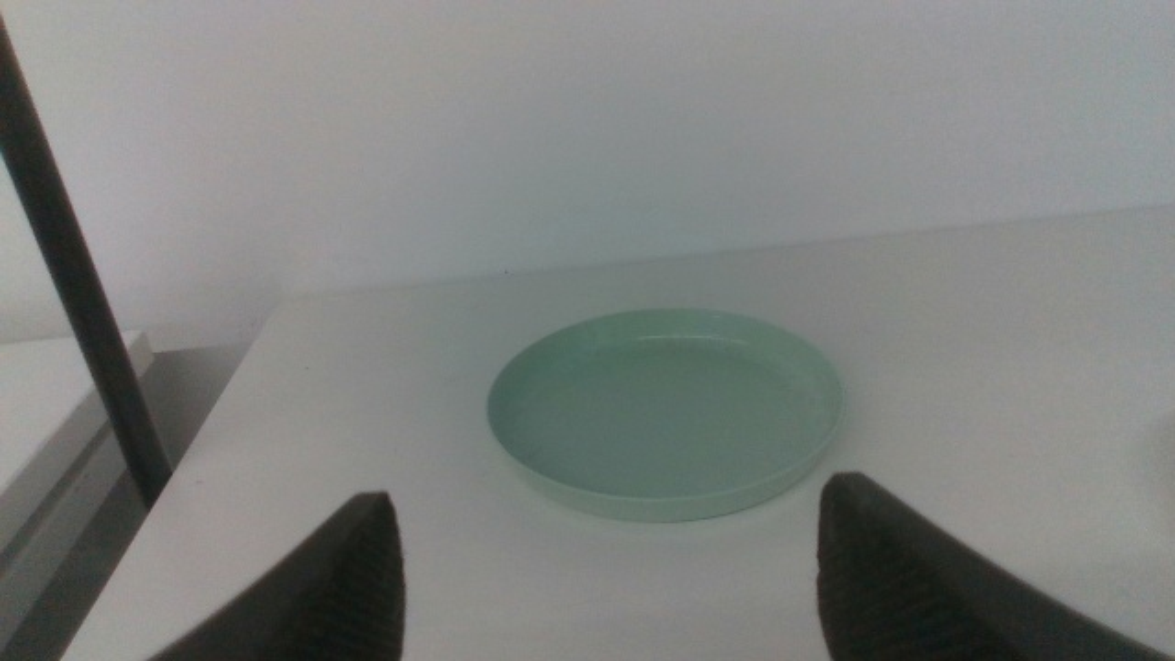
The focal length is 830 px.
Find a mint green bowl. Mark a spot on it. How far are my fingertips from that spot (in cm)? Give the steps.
Where the fingertips would meet: pixel (614, 546), depth ≈ 11.9 cm
Mint green bowl: pixel (667, 406), depth ≈ 46.8 cm
Forward = object depth − fingertip depth = 46.8 − 11.9 = 34.9 cm
Right of the fingertips ≈ 4.2 cm
Down from the fingertips ≈ 1.2 cm
Distance = √(forward² + right² + down²) = √(34.9² + 4.2² + 1.2²) = 35.2 cm
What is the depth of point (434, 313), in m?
0.615
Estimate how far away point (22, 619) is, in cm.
45.8
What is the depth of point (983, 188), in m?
0.651
